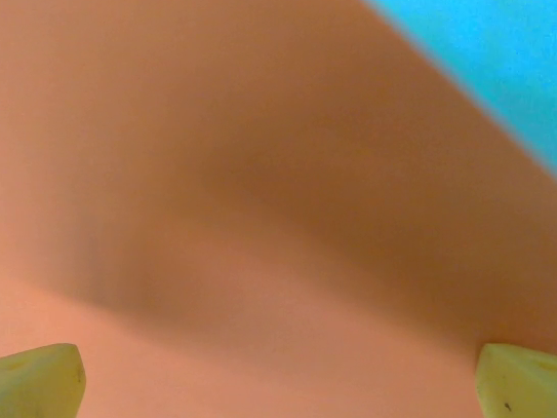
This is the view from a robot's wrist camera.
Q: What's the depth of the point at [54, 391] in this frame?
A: 8.3 cm
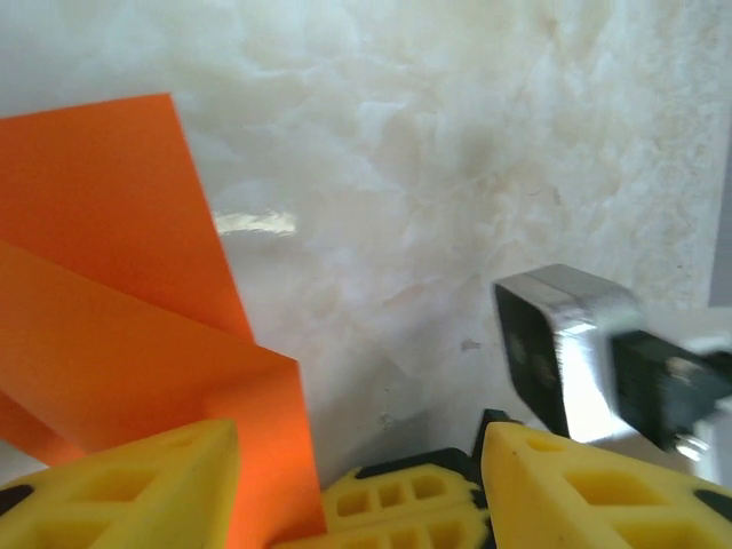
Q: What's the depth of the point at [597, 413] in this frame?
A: 10.7 cm
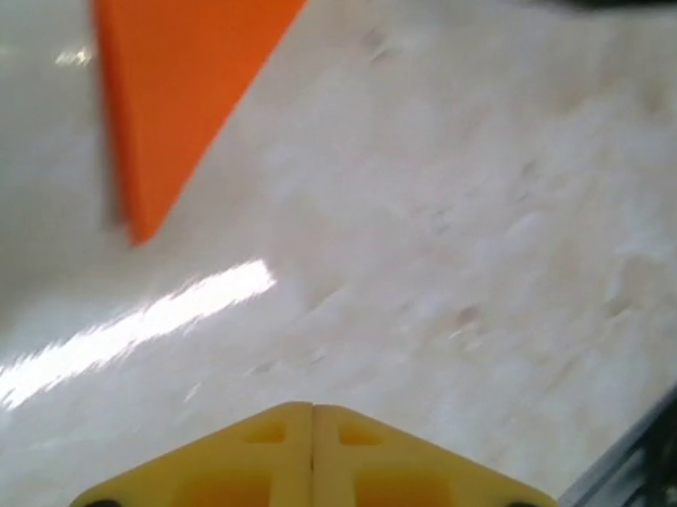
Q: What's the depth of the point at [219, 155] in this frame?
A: 13.4 cm
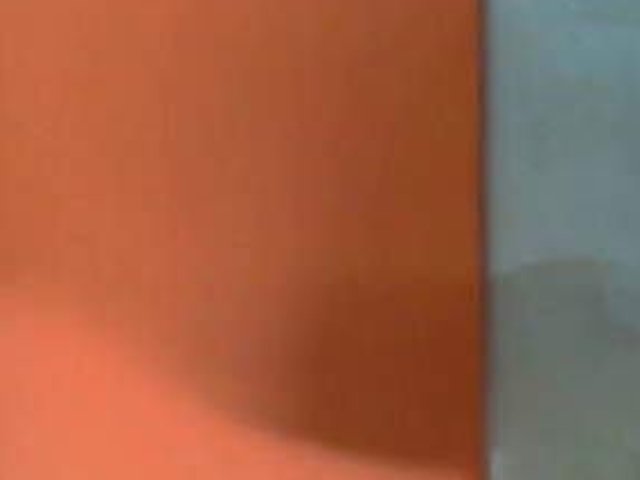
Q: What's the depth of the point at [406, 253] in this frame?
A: 9.5 cm
